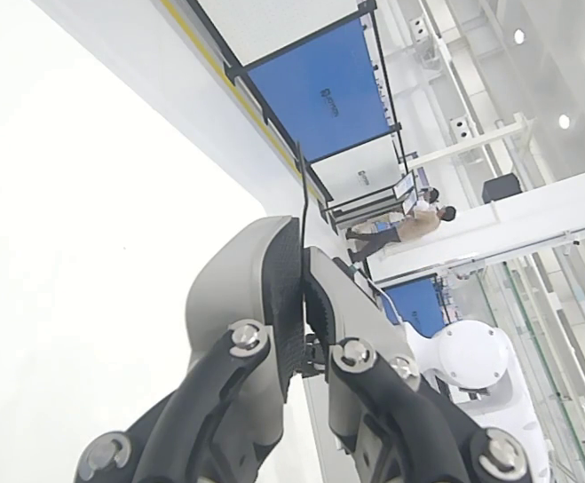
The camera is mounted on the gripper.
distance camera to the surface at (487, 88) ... 554 centimetres
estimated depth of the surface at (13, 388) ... 26 centimetres
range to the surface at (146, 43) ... 179 centimetres
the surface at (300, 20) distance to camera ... 243 centimetres
